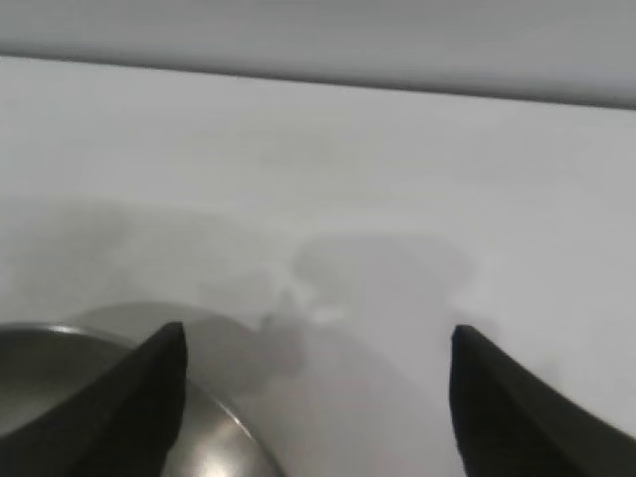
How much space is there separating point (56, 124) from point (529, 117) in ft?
0.836

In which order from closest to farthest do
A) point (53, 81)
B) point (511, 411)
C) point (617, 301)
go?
point (511, 411)
point (617, 301)
point (53, 81)

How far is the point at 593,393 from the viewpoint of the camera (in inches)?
9.52

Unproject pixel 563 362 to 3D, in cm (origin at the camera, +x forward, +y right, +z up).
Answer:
(24.5, 11.5, -6.4)

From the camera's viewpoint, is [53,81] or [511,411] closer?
[511,411]

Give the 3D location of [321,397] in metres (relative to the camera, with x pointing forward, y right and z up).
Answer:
(0.254, 0.000, -0.084)

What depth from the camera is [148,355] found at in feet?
0.331

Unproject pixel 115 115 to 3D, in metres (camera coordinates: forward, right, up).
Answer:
(0.283, -0.113, 0.062)

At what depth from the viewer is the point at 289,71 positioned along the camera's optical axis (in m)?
0.301

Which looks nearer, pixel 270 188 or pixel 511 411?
pixel 511 411

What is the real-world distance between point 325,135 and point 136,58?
0.428 feet

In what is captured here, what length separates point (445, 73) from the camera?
0.893ft

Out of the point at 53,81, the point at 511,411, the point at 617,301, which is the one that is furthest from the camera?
the point at 53,81

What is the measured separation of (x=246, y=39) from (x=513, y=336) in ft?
0.704

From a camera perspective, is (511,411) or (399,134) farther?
(399,134)

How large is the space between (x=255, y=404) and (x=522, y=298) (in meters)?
0.140

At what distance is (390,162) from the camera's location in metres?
0.263

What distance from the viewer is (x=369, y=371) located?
0.252 metres

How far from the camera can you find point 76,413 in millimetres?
81

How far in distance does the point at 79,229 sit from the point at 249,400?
0.423ft

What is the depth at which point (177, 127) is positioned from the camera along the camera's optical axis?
278mm

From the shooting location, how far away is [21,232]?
0.276m

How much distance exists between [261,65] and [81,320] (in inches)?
6.77
